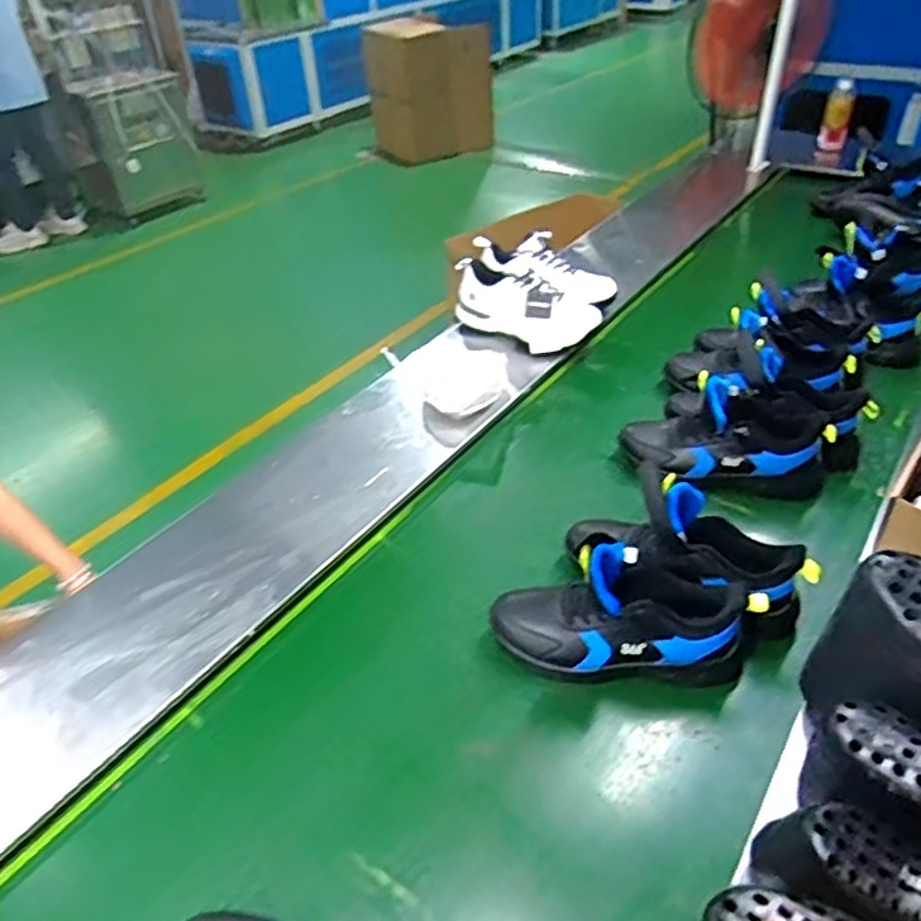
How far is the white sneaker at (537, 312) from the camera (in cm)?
140.6
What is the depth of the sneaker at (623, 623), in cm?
82.8
